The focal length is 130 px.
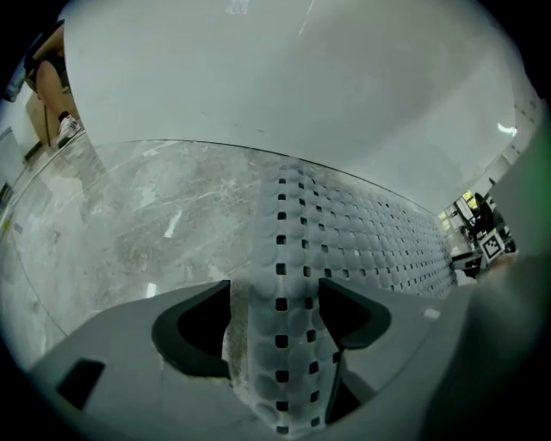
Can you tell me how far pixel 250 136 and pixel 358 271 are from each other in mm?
263

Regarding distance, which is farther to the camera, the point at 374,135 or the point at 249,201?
the point at 374,135

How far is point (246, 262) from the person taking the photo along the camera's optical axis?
119mm

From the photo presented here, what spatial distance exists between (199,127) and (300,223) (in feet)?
0.775

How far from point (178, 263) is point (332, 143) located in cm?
28.8

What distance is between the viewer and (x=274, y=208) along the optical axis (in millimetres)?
147

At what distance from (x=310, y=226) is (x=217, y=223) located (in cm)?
10.6

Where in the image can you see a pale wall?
(301,77)

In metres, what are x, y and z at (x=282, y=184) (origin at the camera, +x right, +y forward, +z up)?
(0.010, 0.165, 0.044)

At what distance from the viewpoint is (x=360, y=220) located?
18.6cm

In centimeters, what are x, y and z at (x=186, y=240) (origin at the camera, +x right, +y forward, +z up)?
(-8.9, 11.5, -2.2)

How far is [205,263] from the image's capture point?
0.109 metres

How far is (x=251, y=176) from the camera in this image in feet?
0.606

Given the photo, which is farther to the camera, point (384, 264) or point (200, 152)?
point (200, 152)

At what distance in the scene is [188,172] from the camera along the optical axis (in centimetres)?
16.2

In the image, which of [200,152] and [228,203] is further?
[200,152]

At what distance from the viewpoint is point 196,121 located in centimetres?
17.2

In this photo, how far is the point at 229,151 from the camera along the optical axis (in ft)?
0.677
